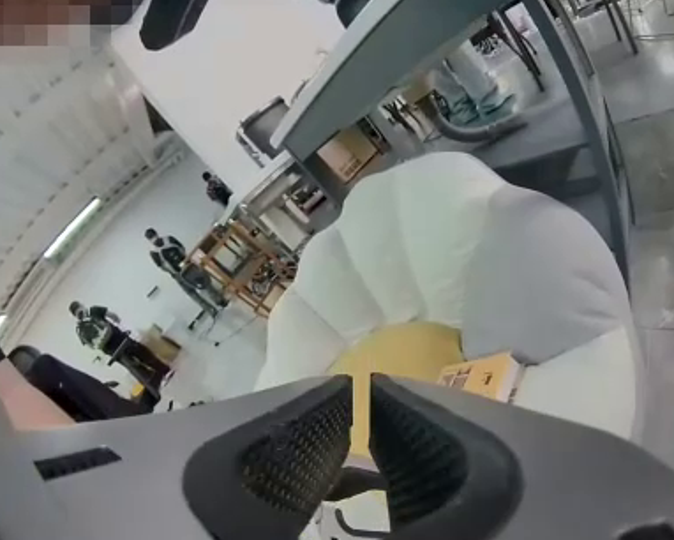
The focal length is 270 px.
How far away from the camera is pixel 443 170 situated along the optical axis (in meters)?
0.450

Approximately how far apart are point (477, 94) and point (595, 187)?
3.063 ft

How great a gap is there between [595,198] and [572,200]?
6.5 cm

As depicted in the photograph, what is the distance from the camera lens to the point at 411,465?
0.081m

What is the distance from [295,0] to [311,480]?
5.309m

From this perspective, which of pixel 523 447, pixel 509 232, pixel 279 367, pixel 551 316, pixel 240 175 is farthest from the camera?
pixel 240 175

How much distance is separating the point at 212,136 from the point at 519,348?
9.702 ft

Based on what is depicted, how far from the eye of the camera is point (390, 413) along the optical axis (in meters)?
0.091

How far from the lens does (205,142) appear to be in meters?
2.348

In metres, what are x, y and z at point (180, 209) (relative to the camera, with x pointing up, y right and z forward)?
(1.058, -2.888, 4.464)

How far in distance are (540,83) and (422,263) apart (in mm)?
1283

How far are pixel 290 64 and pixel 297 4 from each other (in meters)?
1.473

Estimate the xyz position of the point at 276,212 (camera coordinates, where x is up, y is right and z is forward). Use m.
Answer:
(0.428, -0.464, 1.960)

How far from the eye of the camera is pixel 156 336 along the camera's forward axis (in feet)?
13.744

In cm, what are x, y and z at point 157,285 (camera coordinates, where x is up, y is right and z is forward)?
(-33.4, -325.7, 441.9)

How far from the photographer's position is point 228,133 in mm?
2480

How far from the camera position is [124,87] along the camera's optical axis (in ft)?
7.438

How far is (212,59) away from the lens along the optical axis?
2325 mm

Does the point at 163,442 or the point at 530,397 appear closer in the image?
the point at 163,442

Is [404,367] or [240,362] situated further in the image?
[240,362]

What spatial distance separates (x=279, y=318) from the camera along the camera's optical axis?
0.906 m

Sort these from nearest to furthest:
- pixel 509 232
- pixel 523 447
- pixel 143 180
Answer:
pixel 523 447 → pixel 509 232 → pixel 143 180

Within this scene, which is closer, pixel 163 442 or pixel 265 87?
pixel 163 442
